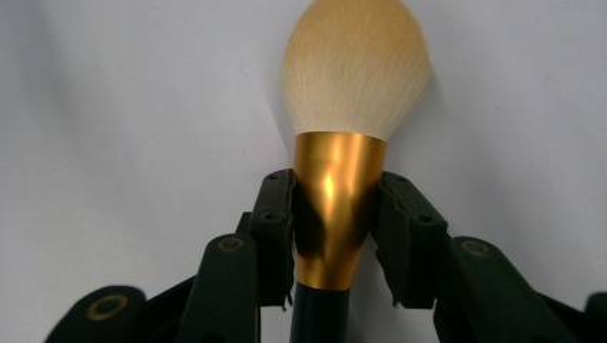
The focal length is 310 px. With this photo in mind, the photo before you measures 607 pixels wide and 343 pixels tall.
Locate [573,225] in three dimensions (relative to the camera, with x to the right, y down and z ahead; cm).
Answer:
(9.5, 1.9, 10.8)

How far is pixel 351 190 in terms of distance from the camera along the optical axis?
7.8 centimetres

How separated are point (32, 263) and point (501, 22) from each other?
20.1 cm

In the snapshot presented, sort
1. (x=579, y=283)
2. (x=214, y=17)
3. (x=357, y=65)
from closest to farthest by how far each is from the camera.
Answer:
(x=357, y=65), (x=579, y=283), (x=214, y=17)

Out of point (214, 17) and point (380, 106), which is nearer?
point (380, 106)

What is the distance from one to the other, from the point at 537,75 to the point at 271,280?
12.4 cm

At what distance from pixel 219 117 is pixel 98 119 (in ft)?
0.160

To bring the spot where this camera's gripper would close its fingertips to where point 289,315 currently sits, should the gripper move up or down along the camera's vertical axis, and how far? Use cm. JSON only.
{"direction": "down", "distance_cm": 3.7}

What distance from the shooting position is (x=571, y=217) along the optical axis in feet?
0.356

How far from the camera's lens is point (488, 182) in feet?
0.367

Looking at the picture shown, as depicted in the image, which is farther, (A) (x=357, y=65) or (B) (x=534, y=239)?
(B) (x=534, y=239)

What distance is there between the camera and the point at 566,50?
119 mm

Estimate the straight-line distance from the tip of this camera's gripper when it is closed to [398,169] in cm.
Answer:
2.7

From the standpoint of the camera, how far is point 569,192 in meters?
0.110

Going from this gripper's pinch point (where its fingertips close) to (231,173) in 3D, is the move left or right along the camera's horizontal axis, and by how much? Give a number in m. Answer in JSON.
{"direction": "left", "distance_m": 0.036}

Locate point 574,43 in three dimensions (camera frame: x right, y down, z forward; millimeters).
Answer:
(105, -50, 120)

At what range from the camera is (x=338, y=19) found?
0.251 ft

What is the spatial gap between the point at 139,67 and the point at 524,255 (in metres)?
0.161

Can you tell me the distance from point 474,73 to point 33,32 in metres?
0.180

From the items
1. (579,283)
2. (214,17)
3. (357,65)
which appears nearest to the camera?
(357,65)

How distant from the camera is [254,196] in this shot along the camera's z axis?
11.4cm

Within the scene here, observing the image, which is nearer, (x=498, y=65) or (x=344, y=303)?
(x=344, y=303)

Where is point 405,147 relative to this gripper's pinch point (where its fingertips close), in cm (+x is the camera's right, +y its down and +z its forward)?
(2.9, -1.5, 0.3)

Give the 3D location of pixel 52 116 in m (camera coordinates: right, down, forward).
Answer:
(-0.100, -0.022, 0.123)

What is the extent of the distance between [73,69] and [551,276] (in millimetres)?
196

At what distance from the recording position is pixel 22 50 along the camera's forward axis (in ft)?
0.421

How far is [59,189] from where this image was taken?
118 mm
